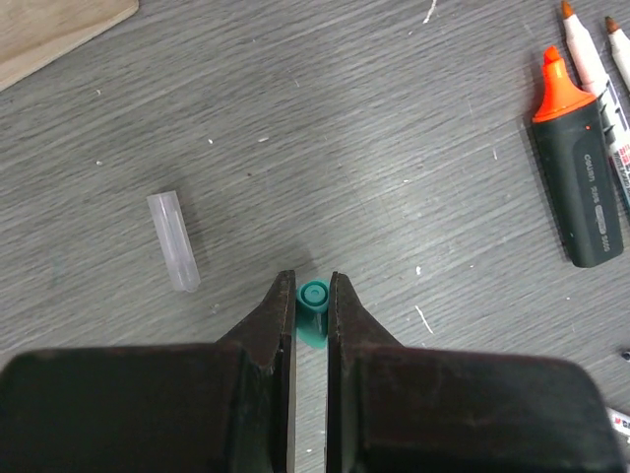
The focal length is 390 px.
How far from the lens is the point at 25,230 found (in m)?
0.155

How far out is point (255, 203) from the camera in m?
0.165

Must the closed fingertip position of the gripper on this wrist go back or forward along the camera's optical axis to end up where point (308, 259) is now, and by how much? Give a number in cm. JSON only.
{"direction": "forward", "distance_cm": 2.2}

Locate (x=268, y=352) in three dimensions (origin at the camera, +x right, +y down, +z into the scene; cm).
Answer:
(-0.9, 2.2, 7.4)

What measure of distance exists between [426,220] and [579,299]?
93 millimetres

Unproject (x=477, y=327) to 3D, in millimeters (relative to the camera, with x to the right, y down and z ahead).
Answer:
(79, 44, 188)

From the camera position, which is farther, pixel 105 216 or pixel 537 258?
pixel 537 258

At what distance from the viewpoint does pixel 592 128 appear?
0.526ft

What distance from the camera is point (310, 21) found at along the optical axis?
0.155 meters

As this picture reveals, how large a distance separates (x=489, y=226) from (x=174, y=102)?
14.8 centimetres

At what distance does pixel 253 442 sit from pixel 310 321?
0.084 metres

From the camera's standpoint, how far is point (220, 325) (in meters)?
0.172

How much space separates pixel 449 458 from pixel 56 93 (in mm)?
178

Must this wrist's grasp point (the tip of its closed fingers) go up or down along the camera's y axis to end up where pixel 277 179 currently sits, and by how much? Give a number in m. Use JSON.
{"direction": "up", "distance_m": 0.042}

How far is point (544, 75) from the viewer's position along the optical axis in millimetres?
162

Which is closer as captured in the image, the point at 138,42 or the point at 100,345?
the point at 138,42

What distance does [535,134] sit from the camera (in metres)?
0.170

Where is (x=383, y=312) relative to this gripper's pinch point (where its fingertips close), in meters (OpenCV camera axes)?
(0.034, 0.018, 0.031)

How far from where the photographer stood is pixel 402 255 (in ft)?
0.580

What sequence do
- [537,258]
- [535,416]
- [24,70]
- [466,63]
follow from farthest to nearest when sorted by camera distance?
[537,258], [466,63], [24,70], [535,416]

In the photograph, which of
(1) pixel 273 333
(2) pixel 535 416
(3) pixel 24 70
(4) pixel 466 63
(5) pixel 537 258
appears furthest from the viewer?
(5) pixel 537 258

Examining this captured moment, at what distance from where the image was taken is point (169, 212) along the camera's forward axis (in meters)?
0.154

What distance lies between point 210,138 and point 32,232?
82 millimetres

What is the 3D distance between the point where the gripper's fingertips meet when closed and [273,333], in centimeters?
6.3

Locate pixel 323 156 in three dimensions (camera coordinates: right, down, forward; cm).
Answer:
(0.3, -3.5, 16.5)

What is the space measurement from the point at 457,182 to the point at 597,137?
0.195ft
